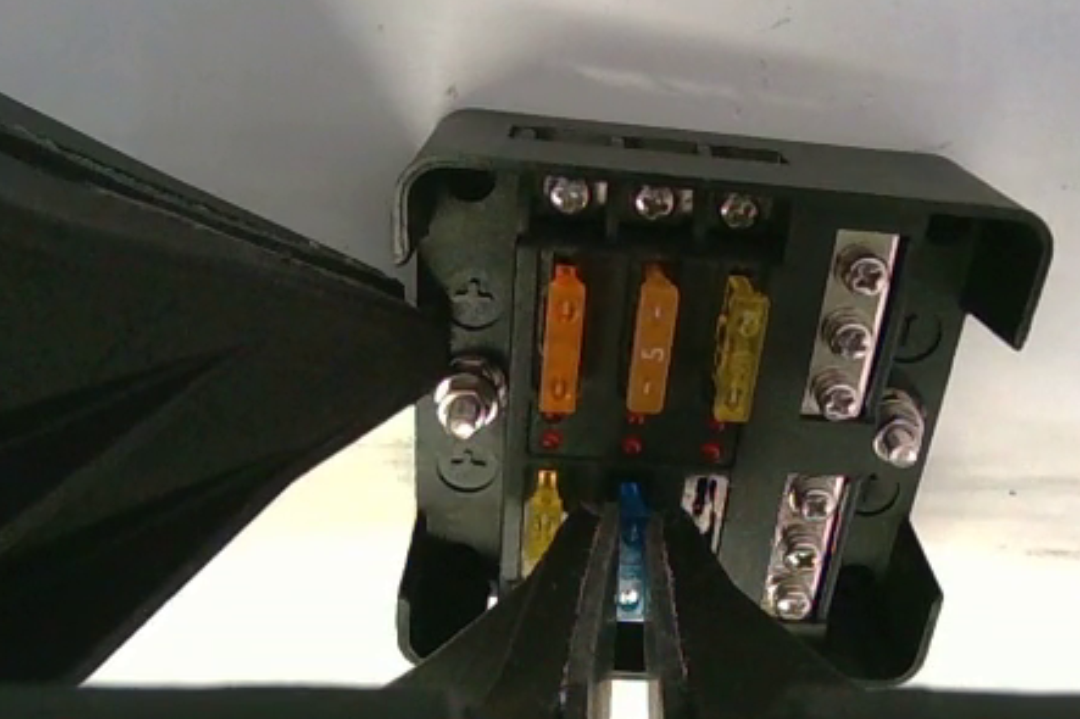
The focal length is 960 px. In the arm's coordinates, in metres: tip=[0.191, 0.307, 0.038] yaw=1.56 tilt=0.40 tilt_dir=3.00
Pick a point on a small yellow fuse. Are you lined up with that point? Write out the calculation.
Small yellow fuse: pixel (747, 308)
Where the gripper would land: (608, 428)
Offset right in the picture: about 0.020 m
Offset up in the picture: about 0.034 m
Picture right, in the arm's axes = (cos(yaw), sin(yaw)) = (cos(1.56), sin(1.56)) = (0.011, 1.000)
Picture up, in the arm's axes = (-sin(yaw), cos(yaw)) = (-1.000, 0.011)
Move = offset right * picture right + offset up * picture up = 0.020 * (0.011, 1.000) + 0.034 * (-1.000, 0.011) = (-0.034, 0.020) m
Target = tip + move = (0.191, 0.307) + (-0.034, 0.020) = (0.157, 0.327) m
Length of the move = sqrt((-0.034)^2 + 0.020^2) = 0.039 m
Lined up (within 0.02 m)? 0.039 >= 0.02, so no
